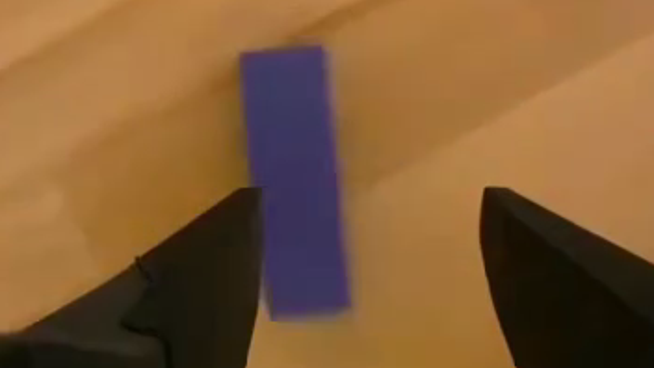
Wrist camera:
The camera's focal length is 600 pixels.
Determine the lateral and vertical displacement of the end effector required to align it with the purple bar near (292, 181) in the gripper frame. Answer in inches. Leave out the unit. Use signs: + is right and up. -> [-0.6, -1.0]
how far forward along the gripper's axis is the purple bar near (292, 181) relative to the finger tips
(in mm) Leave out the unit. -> 67
